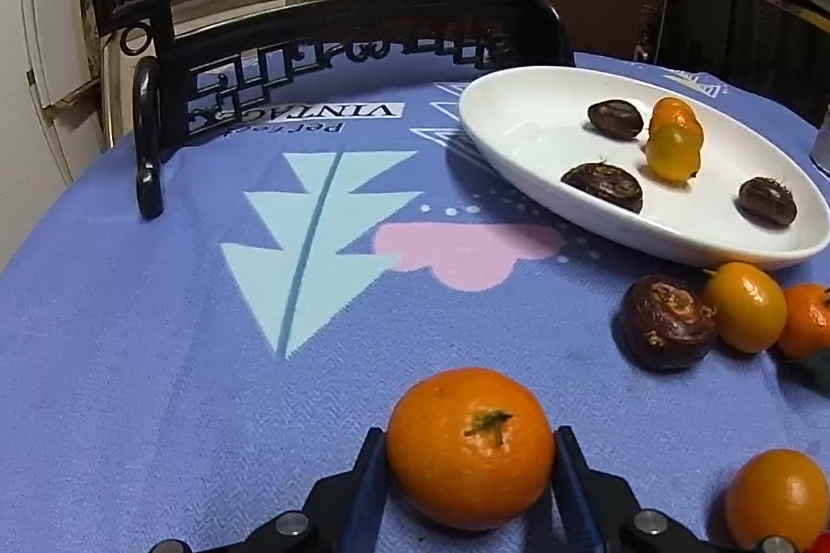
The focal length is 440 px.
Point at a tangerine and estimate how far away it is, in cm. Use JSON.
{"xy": [471, 448], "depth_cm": 9.9}
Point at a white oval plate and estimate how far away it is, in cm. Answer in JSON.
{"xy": [523, 135], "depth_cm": 27.3}
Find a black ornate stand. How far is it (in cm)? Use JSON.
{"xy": [365, 52], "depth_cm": 30.0}
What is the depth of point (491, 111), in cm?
26.5
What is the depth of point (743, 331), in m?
0.156
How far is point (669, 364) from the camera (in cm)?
15.5
